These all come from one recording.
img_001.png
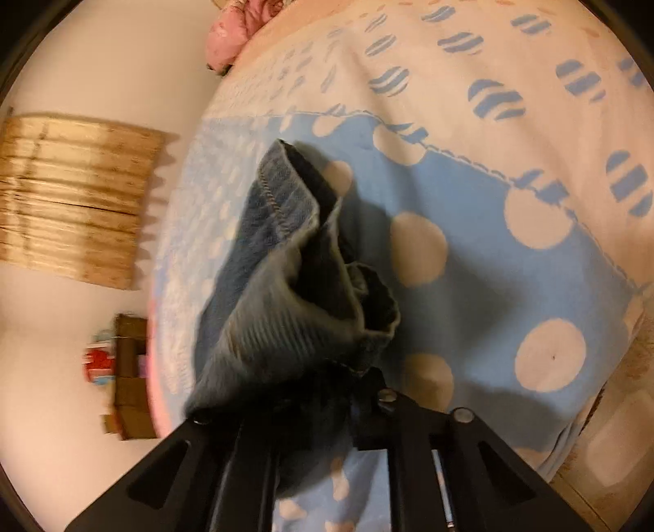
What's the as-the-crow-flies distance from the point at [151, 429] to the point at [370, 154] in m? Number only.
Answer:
2.577
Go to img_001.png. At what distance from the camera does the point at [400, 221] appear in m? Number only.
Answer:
0.108
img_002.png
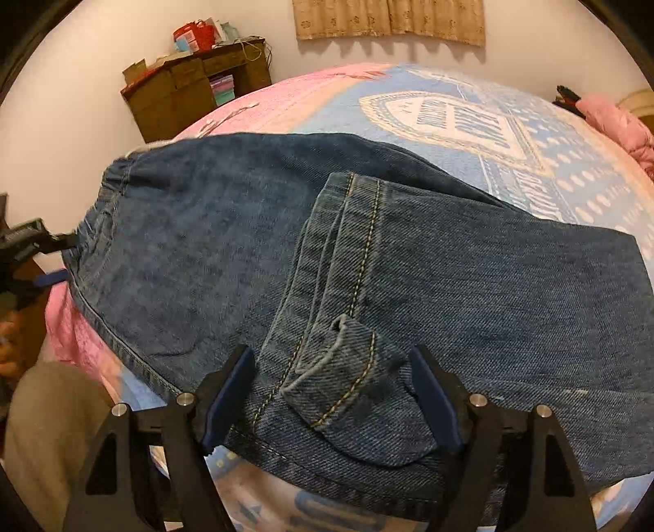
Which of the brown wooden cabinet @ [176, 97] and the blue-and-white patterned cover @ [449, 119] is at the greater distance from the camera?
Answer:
brown wooden cabinet
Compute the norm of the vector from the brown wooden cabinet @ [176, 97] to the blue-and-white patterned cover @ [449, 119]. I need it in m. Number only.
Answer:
1.601
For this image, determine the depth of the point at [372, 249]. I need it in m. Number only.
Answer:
0.124
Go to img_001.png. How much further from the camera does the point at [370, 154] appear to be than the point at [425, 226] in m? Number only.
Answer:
0.022
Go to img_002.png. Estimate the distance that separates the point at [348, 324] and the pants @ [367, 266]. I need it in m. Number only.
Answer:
0.031
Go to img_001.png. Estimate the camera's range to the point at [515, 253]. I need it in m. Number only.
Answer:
0.073
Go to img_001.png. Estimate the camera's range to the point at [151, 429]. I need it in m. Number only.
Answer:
1.543
